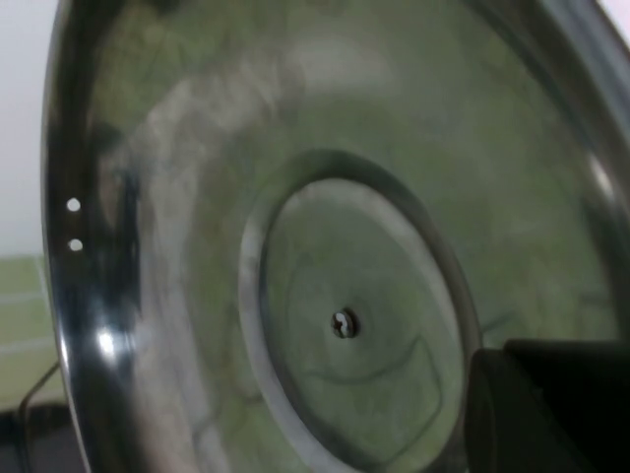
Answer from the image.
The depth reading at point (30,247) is 20.0 inches.
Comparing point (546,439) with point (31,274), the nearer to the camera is point (546,439).
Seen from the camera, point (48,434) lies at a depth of 15.6 inches.
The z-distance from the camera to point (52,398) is 16.3 inches.
